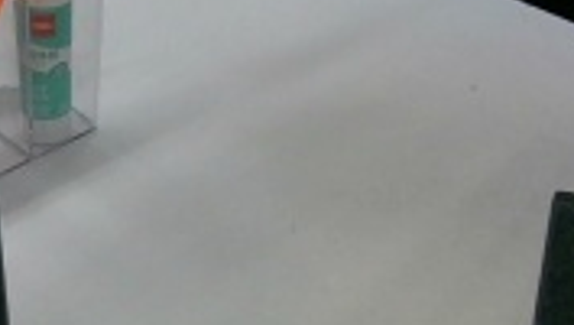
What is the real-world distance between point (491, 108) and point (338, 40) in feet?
0.351

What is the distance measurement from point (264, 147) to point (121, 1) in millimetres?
171

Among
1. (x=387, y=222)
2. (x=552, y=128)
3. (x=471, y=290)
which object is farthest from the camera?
(x=552, y=128)

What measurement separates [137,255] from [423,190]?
150 millimetres

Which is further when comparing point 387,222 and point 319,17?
point 319,17

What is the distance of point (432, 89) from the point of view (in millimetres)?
443

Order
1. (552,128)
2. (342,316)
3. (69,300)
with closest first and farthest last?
(69,300) < (342,316) < (552,128)

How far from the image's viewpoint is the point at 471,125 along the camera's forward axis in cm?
41.9

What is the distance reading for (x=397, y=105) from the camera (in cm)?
42.1

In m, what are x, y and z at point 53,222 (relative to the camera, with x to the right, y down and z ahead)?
(-0.099, 0.025, 0.289)

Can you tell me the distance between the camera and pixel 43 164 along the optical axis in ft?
1.043

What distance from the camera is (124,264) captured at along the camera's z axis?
0.917ft

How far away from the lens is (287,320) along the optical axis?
0.902 feet

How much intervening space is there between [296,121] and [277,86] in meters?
0.035

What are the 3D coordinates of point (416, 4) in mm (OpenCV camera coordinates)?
(96, -118, 547)

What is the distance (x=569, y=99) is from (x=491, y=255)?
0.179 meters

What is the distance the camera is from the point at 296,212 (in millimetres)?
326

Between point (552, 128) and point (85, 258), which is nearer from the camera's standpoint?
point (85, 258)

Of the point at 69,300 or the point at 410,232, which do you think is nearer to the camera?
the point at 69,300

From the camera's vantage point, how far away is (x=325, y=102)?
0.409m

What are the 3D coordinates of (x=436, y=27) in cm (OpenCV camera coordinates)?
(10.5, -9.6, 51.7)

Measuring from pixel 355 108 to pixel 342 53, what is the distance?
6.6cm

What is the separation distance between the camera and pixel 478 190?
367 mm
